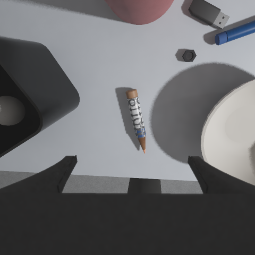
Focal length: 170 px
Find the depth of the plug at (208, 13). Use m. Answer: Roughly 0.170 m
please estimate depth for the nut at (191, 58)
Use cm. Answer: Roughly 19.0 cm
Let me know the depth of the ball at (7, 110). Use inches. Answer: Roughly 8.3 in
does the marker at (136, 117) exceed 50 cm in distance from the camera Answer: No
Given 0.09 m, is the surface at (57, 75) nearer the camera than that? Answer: No
